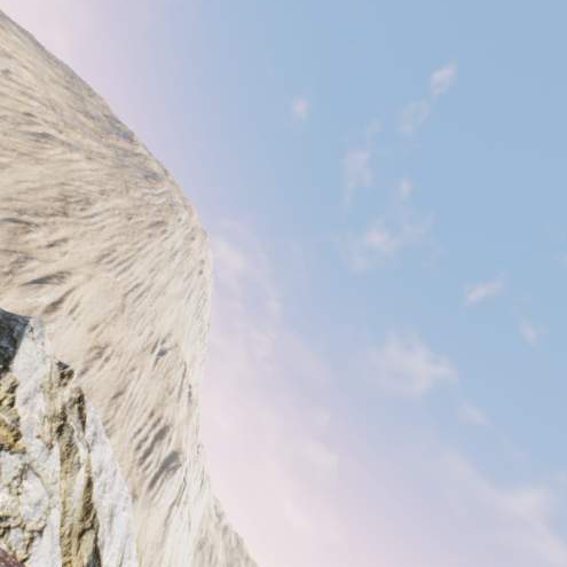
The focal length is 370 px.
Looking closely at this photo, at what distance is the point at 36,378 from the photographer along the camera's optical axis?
48.1 ft

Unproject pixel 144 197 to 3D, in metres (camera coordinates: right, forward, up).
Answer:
(-23.73, 61.82, 14.50)

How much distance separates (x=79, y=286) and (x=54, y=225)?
6833 millimetres

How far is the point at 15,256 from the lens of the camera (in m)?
31.1

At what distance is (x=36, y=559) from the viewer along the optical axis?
11.6 meters

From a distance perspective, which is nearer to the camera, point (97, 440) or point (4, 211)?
point (97, 440)

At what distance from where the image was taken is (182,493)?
43491 millimetres

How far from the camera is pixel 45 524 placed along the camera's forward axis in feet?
41.0

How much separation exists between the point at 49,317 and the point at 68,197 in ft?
55.1

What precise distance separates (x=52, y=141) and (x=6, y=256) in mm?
20006

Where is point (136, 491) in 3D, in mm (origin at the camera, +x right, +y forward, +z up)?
(-14544, 36316, -20272)

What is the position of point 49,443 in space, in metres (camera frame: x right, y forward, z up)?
(-8.96, 14.17, -6.07)

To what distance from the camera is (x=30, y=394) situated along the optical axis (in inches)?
552

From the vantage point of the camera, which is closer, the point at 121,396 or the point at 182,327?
the point at 121,396

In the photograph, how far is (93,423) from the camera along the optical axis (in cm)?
1710

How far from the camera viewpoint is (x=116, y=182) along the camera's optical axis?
54743 mm

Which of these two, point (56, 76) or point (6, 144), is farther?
point (56, 76)

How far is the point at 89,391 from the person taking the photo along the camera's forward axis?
3543 cm

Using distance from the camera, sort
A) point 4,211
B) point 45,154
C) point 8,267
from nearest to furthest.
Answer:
point 8,267 → point 4,211 → point 45,154

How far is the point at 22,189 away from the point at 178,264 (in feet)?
103

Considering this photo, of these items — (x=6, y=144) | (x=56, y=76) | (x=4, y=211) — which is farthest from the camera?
(x=56, y=76)

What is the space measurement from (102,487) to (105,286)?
31.5 metres

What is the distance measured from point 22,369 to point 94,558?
7851 mm
